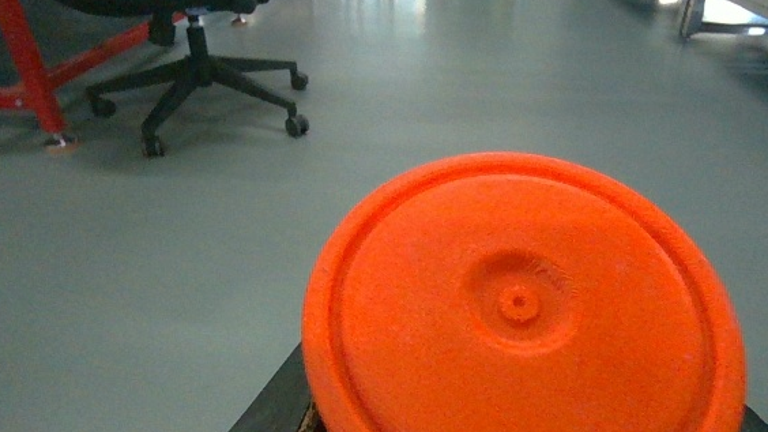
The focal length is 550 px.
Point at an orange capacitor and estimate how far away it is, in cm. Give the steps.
Position in the image: (523, 333)
Edge pixels: (302, 334), (740, 334)
Span in pixels = 740 - 302 = 438 px
Real span: about 5.2 cm
Depth = focal length * real span / span in pixels = 550 * 5.2 / 438 = 6.5 cm
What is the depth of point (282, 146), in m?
1.480
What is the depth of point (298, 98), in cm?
177.7
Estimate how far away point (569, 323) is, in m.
0.064
